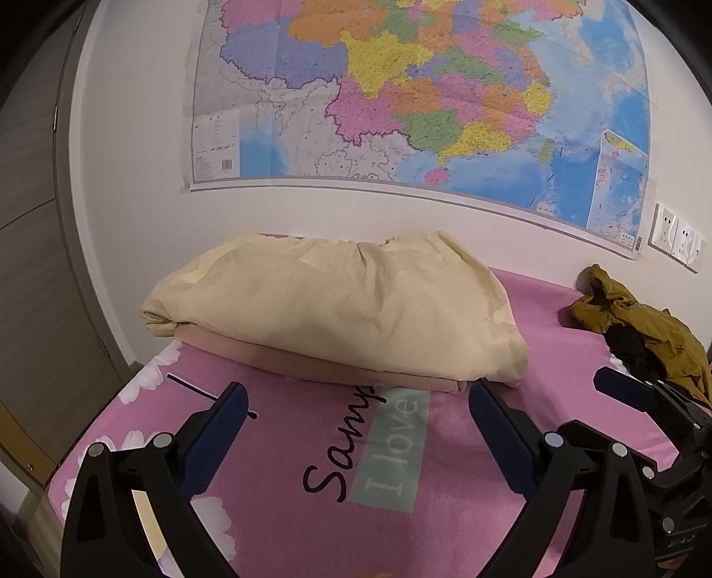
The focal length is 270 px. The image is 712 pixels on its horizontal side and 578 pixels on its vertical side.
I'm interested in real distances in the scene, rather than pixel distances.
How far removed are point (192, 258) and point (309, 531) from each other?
66.1 cm

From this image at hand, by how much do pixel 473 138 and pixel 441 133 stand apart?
5.1cm

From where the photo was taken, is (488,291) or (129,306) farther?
(129,306)

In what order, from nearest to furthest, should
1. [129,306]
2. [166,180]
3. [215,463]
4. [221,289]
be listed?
[215,463] → [221,289] → [166,180] → [129,306]

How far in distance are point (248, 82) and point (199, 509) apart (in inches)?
24.31

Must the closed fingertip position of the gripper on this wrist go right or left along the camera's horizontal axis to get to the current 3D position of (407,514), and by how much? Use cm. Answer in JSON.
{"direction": "right", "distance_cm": 3.7}

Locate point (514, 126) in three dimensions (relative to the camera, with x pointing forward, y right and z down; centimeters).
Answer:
(29.9, 24.0, -27.2)

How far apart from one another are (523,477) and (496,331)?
22.4 cm

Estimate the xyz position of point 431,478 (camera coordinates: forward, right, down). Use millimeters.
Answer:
(177, 59, 137)

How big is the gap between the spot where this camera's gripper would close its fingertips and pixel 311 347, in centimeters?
10.5

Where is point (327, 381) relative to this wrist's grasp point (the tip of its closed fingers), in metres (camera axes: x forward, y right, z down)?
(0.124, -0.028, 0.039)

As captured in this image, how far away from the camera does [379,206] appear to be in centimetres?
43.2

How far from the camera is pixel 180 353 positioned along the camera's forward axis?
0.266 metres

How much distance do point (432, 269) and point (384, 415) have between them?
165 mm

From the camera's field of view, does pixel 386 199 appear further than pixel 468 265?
Yes

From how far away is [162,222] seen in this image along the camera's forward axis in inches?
22.52

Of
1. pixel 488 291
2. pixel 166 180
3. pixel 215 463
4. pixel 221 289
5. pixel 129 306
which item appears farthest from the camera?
pixel 129 306

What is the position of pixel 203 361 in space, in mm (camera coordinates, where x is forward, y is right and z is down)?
(262, -169, 63)

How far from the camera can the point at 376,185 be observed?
0.414 meters

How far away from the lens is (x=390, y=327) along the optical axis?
0.227 metres

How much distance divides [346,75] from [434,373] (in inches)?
17.63

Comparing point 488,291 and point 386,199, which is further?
point 386,199

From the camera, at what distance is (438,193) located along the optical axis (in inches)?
15.49

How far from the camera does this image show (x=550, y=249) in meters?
0.377

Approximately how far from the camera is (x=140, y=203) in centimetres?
56.2

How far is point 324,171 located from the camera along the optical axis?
423mm

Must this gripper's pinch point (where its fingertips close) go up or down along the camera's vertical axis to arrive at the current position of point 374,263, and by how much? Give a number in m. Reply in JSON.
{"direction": "up", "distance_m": 0.082}
